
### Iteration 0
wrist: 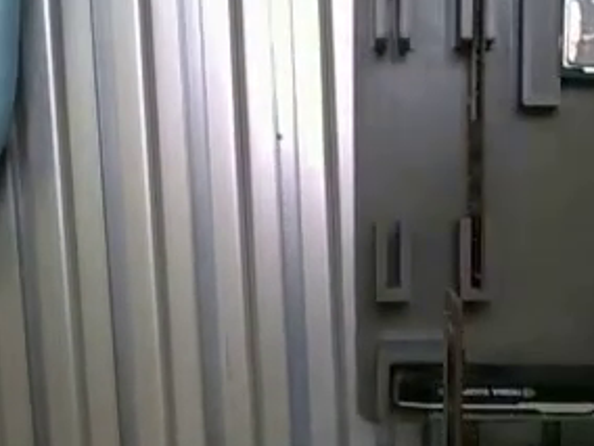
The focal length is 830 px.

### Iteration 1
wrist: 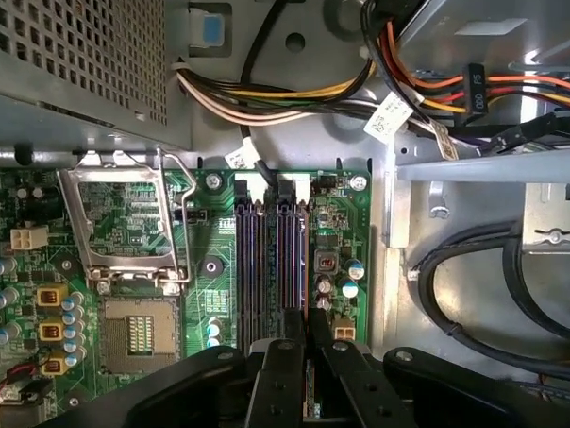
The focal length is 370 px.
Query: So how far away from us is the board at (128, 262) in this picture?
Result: 184mm
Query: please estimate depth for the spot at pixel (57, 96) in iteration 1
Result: 77mm
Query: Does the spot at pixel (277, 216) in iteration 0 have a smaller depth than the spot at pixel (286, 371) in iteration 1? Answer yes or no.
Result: no
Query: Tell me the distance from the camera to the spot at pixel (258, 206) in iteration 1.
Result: 180mm
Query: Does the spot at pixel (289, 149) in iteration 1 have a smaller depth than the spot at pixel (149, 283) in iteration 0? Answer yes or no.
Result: yes
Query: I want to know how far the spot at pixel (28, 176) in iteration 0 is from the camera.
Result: 384mm
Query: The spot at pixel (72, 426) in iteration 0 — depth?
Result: 385mm
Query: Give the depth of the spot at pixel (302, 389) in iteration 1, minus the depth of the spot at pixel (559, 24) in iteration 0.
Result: -262mm
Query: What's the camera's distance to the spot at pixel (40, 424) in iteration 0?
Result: 386mm
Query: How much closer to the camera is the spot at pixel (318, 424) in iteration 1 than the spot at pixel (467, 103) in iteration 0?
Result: 281mm
